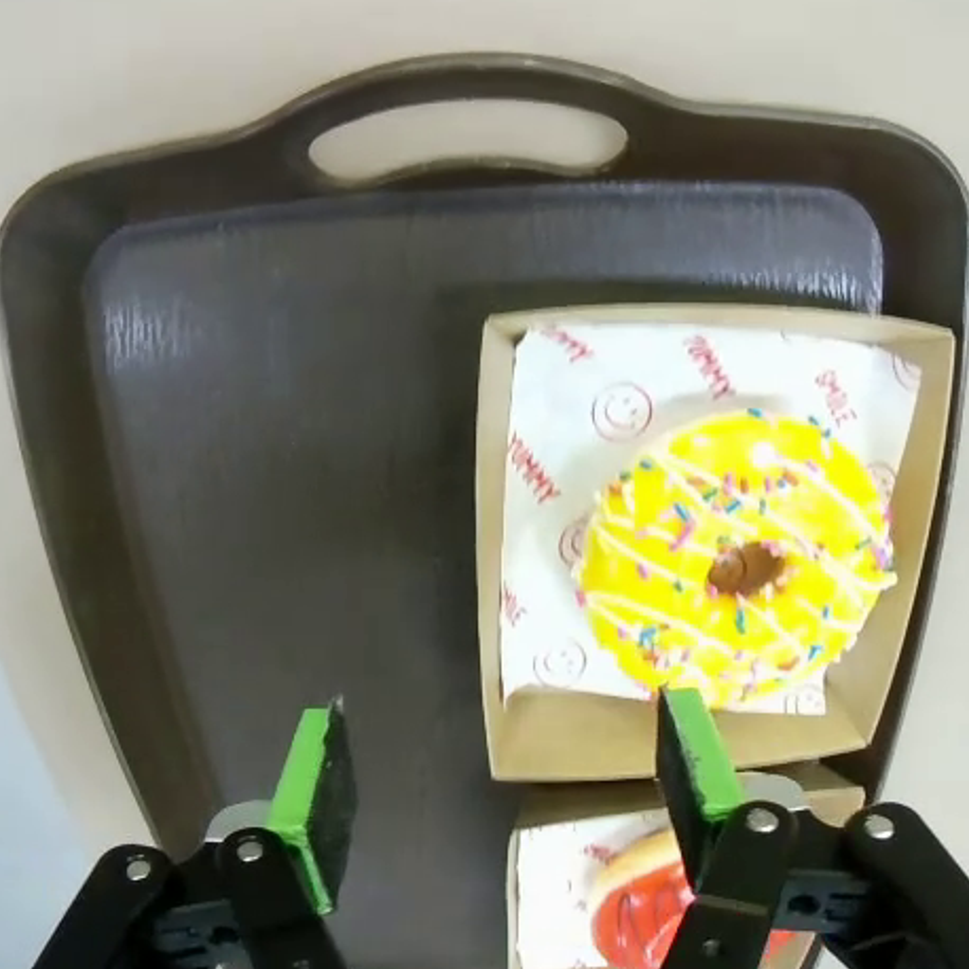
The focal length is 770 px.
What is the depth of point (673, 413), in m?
0.222
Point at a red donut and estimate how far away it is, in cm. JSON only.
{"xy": [629, 910], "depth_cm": 26.8}
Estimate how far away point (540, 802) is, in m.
0.267
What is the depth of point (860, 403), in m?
0.218
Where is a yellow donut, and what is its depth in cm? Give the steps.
Position in the image: (735, 557)
Edge pixels: (620, 663), (851, 455)
Size in pixels = sqrt((851 - 620)^2 + (663 - 455)^2) = 311 px
Actual size ≈ 9.4 cm
Distance from the camera = focal length * actual size / size in pixels = 770 * 9.4 / 311 = 23.3 cm
